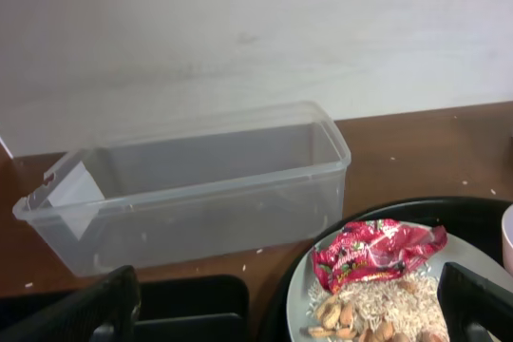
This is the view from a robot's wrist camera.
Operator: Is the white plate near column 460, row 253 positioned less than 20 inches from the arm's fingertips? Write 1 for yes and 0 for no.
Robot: 1
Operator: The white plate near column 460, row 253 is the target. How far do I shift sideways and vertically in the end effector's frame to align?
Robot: right: 6.2 inches and down: 4.8 inches
